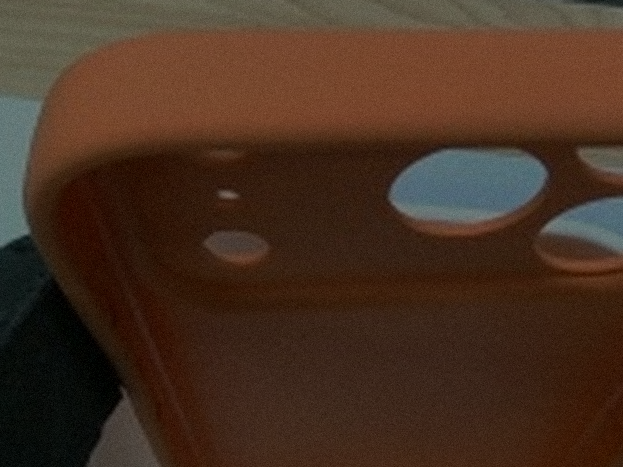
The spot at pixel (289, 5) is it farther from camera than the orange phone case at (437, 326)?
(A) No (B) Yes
(B) Yes
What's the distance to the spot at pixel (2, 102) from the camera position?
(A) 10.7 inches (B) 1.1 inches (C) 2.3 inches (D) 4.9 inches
(A) 10.7 inches
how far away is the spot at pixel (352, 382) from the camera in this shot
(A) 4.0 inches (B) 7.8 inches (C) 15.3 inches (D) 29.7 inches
(A) 4.0 inches
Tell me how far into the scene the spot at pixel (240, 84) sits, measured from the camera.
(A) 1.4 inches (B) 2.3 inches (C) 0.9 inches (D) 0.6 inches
(B) 2.3 inches
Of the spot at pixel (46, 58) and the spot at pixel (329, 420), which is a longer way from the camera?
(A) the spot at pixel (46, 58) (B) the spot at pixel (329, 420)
(A) the spot at pixel (46, 58)
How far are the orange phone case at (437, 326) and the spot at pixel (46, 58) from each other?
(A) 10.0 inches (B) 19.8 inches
(A) 10.0 inches
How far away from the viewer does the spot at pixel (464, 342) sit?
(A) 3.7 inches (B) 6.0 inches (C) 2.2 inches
(A) 3.7 inches
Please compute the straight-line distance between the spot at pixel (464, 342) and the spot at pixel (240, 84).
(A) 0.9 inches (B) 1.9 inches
(B) 1.9 inches
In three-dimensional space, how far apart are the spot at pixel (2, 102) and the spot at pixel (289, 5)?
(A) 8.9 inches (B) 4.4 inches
(B) 4.4 inches
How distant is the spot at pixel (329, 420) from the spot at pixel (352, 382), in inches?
0.7 inches
